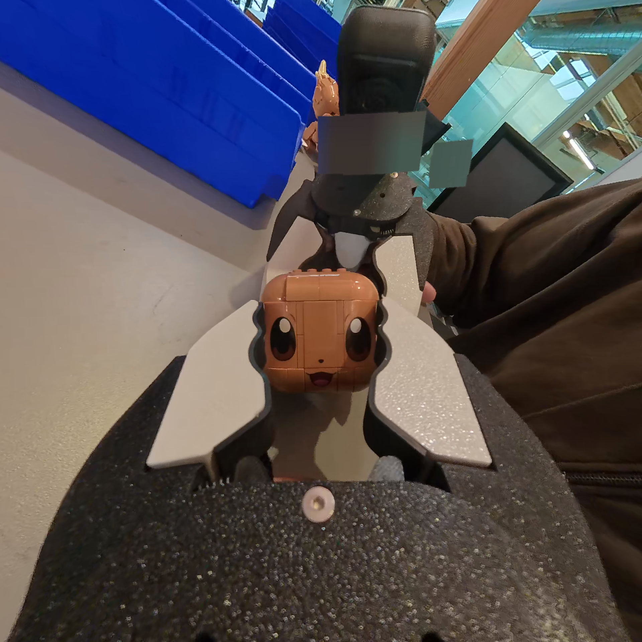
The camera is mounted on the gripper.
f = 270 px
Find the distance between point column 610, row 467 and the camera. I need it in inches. 8.0 inches.
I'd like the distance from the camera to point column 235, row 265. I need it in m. 0.228 metres.
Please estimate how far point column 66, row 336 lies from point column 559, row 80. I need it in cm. 533.1 centimetres.
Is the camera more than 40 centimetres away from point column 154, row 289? No.
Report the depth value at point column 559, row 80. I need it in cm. 332.1 centimetres.
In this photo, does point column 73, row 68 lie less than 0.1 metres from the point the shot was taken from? No.
